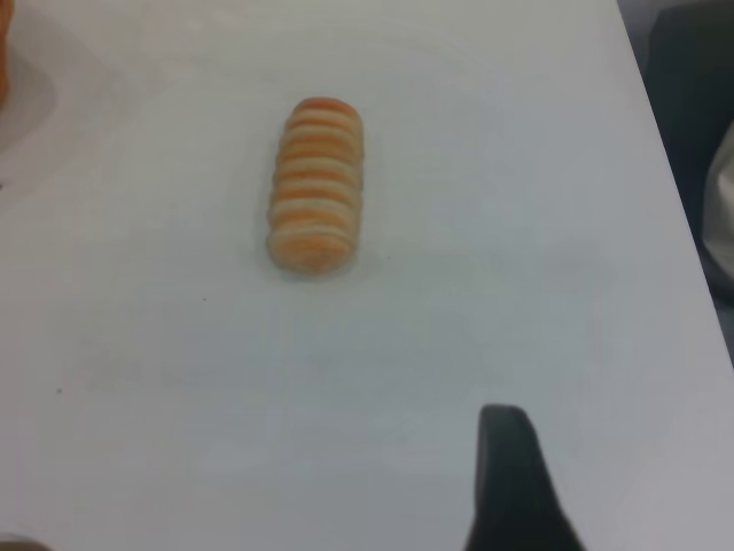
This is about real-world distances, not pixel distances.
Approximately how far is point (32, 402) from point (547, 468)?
12.37 inches

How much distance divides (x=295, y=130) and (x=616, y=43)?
0.325 m

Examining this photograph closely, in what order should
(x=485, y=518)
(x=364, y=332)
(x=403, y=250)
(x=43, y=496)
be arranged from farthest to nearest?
(x=403, y=250) → (x=364, y=332) → (x=43, y=496) → (x=485, y=518)

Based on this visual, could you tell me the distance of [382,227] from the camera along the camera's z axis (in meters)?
0.511

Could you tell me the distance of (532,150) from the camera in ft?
1.841

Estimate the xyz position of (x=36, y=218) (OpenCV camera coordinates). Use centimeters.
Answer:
(-22.7, -4.4, 49.2)

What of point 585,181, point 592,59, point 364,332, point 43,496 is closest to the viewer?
point 43,496

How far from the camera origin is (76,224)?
1.614 ft

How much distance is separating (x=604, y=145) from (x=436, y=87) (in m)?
0.146

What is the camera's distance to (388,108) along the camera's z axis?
0.573m

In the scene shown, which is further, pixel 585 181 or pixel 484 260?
pixel 585 181

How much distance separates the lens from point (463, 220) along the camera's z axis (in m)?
0.520

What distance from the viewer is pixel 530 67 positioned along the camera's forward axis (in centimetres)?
61.1

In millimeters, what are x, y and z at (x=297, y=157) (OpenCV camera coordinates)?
(-45, -87, 490)

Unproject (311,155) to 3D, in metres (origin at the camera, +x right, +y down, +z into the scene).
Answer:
(-0.035, -0.088, 0.489)

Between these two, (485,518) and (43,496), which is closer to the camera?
(485,518)

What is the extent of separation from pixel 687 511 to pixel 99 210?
17.04 inches

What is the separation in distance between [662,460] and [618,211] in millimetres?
193

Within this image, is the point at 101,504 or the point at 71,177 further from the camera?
the point at 71,177

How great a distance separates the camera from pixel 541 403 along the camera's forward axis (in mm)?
450

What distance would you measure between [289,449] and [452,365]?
0.119m

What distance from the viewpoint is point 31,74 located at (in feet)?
1.844

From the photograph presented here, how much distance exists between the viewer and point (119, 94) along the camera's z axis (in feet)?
1.831
